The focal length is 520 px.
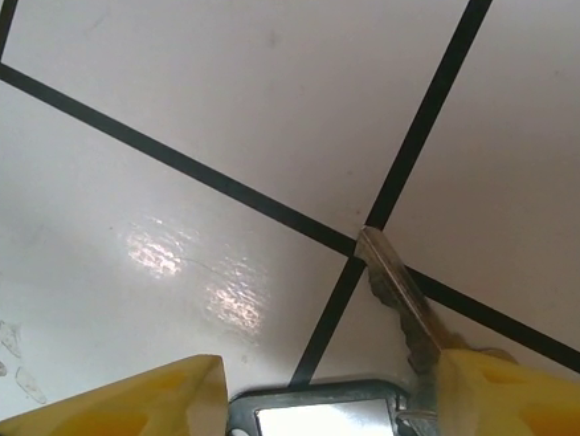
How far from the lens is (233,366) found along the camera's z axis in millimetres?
123

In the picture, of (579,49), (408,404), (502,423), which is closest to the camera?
(502,423)

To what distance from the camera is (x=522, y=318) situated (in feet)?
0.336

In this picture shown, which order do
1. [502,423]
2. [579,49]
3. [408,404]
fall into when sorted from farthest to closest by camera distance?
[408,404] → [579,49] → [502,423]

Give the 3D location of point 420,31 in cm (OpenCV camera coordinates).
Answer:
(2.5, -3.6, 9.8)

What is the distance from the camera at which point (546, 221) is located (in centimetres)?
9.8

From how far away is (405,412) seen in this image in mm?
111

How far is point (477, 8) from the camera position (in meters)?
0.094

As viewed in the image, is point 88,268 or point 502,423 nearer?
point 502,423

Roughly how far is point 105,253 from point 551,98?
10.4 centimetres

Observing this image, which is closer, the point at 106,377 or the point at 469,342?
the point at 469,342

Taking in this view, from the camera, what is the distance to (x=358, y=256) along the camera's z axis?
0.358 feet

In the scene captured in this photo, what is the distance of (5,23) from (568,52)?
0.125 meters

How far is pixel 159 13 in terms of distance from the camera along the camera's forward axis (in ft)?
0.371

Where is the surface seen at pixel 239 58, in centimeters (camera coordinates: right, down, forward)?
(-1.1, -3.4, 11.0)

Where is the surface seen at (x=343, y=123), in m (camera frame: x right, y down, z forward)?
(0.011, -0.019, 0.106)

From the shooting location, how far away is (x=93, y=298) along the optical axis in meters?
0.132

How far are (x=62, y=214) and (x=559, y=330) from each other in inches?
4.49

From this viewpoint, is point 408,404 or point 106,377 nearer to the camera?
point 408,404

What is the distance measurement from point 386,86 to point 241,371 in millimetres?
71

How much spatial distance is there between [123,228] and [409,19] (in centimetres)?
7.9

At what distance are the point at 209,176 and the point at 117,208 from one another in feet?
0.083

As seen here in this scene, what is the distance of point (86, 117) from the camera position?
0.404 feet
